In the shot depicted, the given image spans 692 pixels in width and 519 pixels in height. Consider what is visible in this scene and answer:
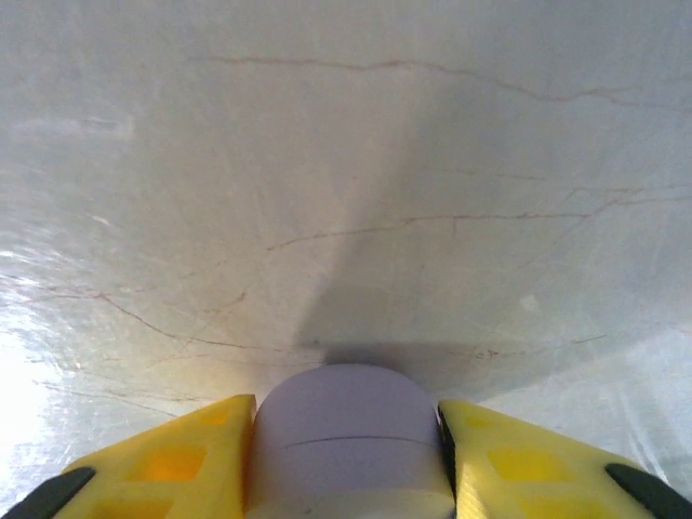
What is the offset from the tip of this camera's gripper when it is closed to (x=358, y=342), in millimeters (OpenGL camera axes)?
(2, 19, 7)

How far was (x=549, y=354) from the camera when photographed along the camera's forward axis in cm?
9.5

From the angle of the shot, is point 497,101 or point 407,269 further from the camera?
point 407,269

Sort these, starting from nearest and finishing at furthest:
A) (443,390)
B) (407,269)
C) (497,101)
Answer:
1. (497,101)
2. (407,269)
3. (443,390)

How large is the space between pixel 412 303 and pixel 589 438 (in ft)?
0.329

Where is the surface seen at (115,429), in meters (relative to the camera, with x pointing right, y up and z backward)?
(-0.058, -0.043, -0.108)

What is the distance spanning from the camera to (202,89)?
48 millimetres

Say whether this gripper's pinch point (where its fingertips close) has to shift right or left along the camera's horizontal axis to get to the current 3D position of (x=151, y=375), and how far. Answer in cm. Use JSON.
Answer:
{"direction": "left", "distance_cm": 4.2}

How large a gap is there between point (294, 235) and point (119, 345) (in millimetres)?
45

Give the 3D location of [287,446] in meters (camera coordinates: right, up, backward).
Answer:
(-0.009, -0.032, -0.073)

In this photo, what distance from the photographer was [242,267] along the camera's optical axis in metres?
0.069

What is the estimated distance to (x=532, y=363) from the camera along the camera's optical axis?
97 millimetres

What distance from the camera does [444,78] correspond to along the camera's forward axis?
4.8 centimetres

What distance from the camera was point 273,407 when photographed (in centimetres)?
8.2

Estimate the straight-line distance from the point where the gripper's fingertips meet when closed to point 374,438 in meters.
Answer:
0.022

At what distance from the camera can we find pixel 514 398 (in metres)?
0.110

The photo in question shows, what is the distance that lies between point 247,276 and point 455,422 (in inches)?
1.79

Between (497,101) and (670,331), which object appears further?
(670,331)

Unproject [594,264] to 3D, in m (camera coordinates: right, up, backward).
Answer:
(0.044, -0.001, -0.073)

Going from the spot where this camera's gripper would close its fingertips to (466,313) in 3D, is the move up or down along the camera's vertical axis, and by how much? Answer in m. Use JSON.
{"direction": "up", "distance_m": 0.025}

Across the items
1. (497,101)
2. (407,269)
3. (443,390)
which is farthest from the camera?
(443,390)

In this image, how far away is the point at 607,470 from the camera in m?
0.061

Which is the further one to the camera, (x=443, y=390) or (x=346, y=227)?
(x=443, y=390)

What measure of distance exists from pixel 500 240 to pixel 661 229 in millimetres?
27

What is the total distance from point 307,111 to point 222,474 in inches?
2.06

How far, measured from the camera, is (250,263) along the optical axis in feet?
0.223
